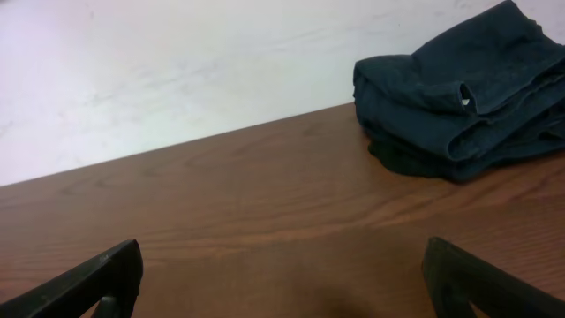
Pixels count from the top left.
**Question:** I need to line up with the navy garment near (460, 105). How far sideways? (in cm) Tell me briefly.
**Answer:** 18.1 cm to the right, more or less.

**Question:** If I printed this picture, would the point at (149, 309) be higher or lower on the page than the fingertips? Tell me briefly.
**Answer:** In the picture, the point at (149, 309) appears lower than the fingertips.

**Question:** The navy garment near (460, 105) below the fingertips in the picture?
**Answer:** No.

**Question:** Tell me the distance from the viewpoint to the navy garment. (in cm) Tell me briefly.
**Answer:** It's about 28.8 cm away.

